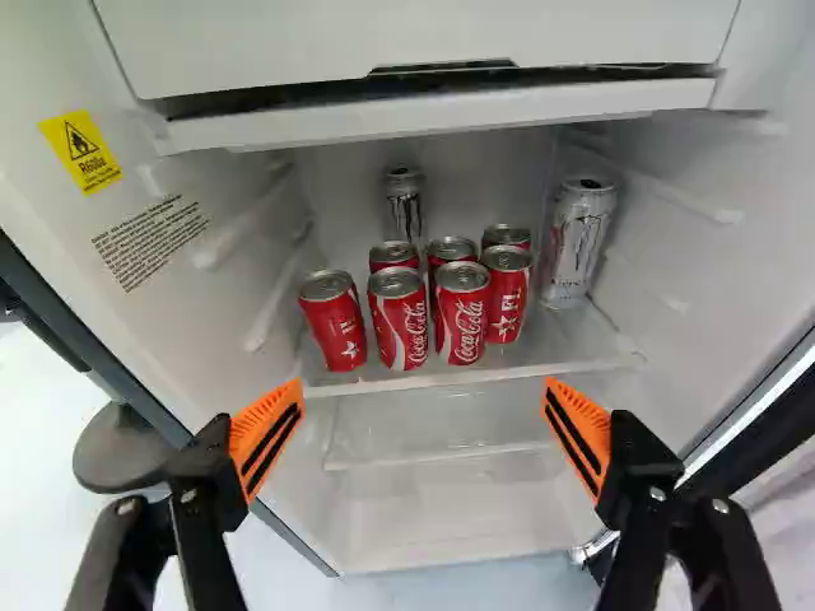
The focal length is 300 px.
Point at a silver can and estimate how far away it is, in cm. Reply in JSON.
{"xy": [578, 241], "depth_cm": 33.6}
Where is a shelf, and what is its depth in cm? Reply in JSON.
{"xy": [439, 379], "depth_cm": 33.0}
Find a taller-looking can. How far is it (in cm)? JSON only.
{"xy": [403, 205], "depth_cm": 40.5}
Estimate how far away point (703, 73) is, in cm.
17.8
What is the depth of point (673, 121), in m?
0.26
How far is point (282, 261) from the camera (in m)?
0.35
